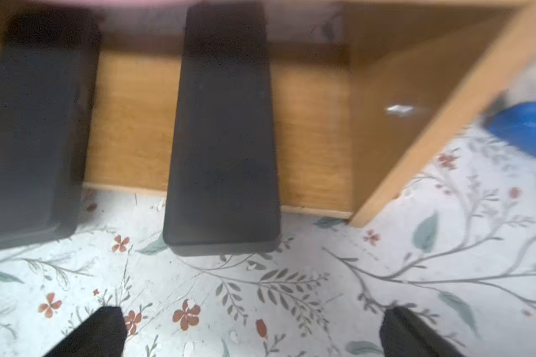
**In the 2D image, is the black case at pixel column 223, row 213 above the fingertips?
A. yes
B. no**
A

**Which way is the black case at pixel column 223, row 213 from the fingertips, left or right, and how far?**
0.018 meters to the left

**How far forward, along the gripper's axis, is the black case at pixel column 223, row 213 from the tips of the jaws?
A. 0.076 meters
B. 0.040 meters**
A

